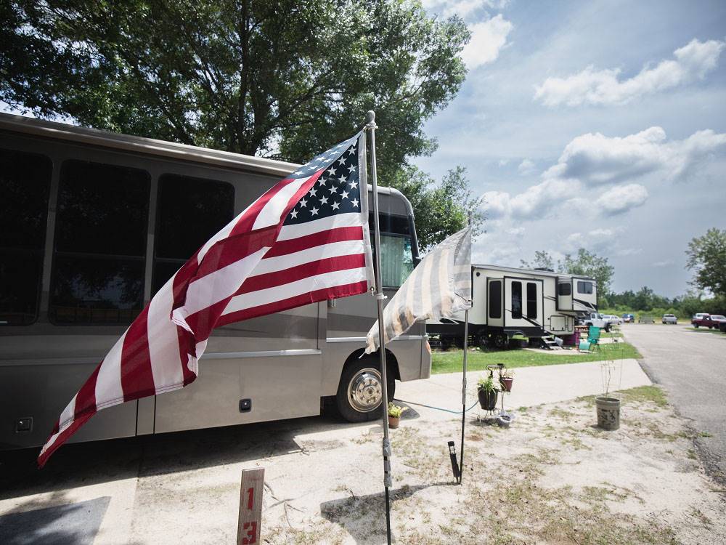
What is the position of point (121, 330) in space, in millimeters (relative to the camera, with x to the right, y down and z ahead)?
(-2433, 582, 4094)

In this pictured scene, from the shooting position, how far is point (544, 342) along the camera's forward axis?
711 inches

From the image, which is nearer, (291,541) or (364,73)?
(291,541)

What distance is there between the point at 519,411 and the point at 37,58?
11718 mm

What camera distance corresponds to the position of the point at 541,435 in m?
5.73

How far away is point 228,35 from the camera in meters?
9.86

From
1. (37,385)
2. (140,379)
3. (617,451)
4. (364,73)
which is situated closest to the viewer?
(140,379)

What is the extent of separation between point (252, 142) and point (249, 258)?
30.2ft

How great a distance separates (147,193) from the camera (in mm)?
4289

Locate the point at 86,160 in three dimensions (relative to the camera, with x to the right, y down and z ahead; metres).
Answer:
(-2.74, -1.11, 4.02)

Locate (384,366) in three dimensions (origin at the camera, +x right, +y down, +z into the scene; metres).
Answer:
(0.15, 0.67, 2.88)

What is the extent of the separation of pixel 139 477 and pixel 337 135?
28.9 ft

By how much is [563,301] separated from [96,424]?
18.5 metres

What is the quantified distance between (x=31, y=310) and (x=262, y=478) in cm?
303

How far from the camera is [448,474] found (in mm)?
4309

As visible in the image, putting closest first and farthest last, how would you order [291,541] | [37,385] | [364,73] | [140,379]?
[140,379], [291,541], [37,385], [364,73]

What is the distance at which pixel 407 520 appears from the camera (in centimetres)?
340

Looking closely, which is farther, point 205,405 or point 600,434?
point 600,434

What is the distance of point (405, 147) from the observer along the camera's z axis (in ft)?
37.7

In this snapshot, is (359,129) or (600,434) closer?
(600,434)

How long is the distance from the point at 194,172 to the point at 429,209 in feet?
40.4

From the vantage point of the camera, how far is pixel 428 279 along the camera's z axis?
3.95 m

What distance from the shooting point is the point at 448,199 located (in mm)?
18031
